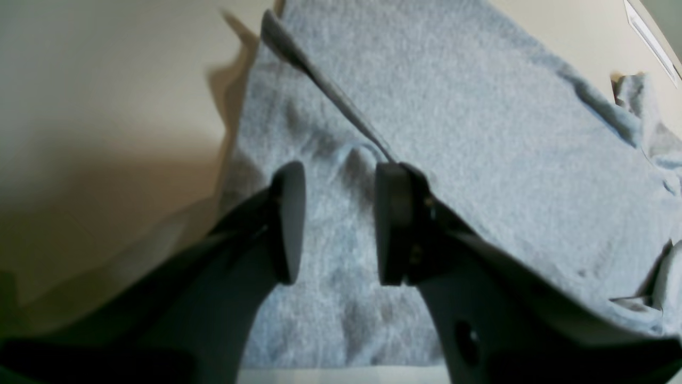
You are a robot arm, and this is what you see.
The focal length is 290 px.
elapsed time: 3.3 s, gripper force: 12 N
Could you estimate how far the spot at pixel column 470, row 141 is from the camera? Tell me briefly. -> Maybe 9.1in.
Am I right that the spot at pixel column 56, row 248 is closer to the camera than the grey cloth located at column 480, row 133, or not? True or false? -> True.
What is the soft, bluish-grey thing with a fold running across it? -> A piece of cloth
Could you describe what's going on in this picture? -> A black two-fingered gripper reaches in from the bottom of the view over a bluish-grey fabric. The fabric lies on a pale surface, with a fold across it and some crumpled parts at the right. A soft shadow falls on the surface at the left.
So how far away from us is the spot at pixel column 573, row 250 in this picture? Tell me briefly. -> The spot at pixel column 573, row 250 sits about 10.7in away.
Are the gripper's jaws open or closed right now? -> The gripper is open, with a gap between its two fingers.
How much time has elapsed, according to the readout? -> 3.3 s
